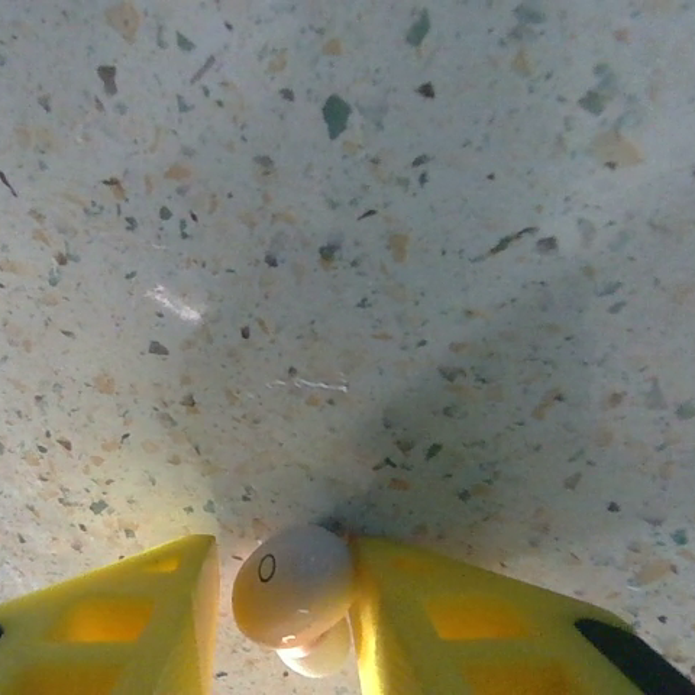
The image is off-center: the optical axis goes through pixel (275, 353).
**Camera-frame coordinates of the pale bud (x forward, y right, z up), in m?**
[0.081, 0.003, -0.032]

